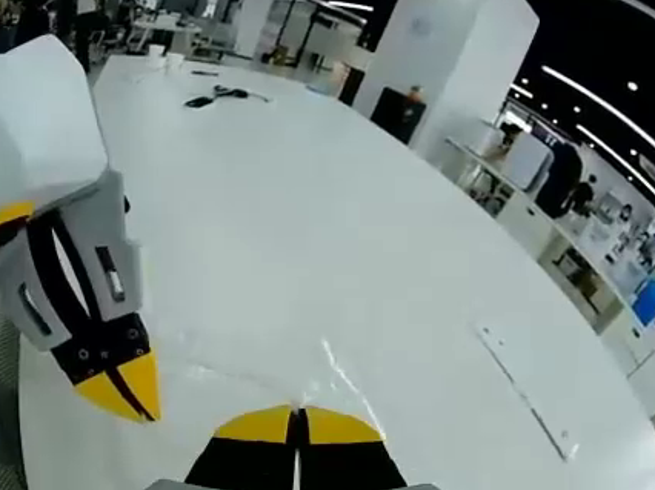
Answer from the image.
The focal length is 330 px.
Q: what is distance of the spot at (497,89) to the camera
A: 2618 millimetres
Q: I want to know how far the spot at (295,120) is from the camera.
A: 966 millimetres
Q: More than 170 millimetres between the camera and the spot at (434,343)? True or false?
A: True
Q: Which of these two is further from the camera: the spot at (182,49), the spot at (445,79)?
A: The spot at (182,49)
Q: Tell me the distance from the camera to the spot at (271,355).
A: 292 millimetres
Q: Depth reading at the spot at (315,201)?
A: 574 millimetres
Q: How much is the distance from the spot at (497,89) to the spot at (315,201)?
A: 3047 millimetres
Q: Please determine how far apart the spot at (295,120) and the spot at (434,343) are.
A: 806 millimetres
